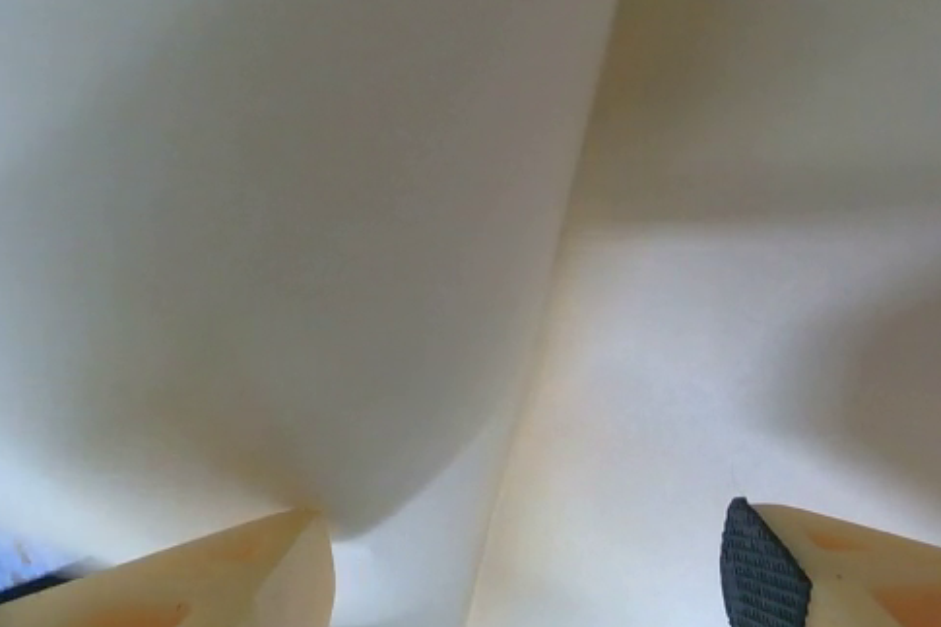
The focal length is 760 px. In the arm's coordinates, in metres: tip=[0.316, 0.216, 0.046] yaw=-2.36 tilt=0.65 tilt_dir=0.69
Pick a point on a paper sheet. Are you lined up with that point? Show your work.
Paper sheet: at (249, 53)
Where the gripper would land if lowered straight down: (665, 408)
Error right in the picture ~ -0.053 m
Error up in the picture ~ 0.055 m
Picture right, in the arm's axes = (cos(yaw), sin(yaw)) = (cos(-2.36), sin(-2.36)) = (-0.710, -0.704)
Picture up, in the arm's axes = (-sin(yaw), cos(yaw)) = (0.704, -0.710)
Move = error right * picture right + error up * picture up = -0.053 * (-0.710, -0.704) + 0.055 * (0.704, -0.710) = (0.076, -0.002) m
Goal = tip + move = (0.316, 0.216) + (0.076, -0.002) = (0.392, 0.214) m
Distance to move = sqrt(0.076**2 + (-0.002)**2) = 0.076 m
Lined up (within 0.02 m)? 0.076 >= 0.02, so no
